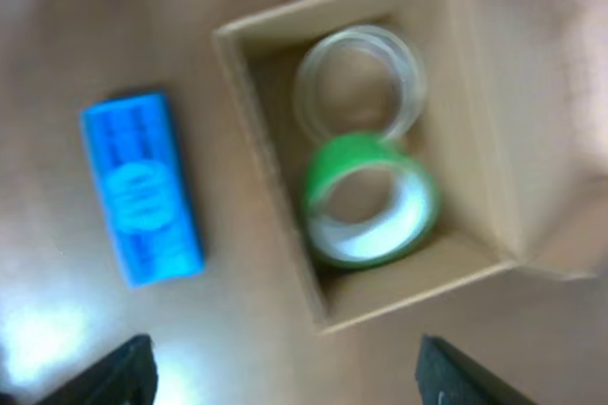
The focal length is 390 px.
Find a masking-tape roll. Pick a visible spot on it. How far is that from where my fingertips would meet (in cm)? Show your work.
Where the fingertips would meet: pixel (289, 354), depth: about 9.5 cm
Masking-tape roll: pixel (355, 245), depth: about 31.4 cm
Ahead = object depth - fingertip depth = 31.4 - 9.5 = 21.9 cm
Right of the fingertips: about 5.4 cm
Down from the fingertips: about -0.8 cm
Total distance = sqrt(ahead^2 + right^2 + down^2) = sqrt(21.9^2 + 5.4^2 + (-0.8)^2) = 22.6 cm
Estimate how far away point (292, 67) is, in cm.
30.9
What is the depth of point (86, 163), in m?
0.312
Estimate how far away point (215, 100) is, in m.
0.310
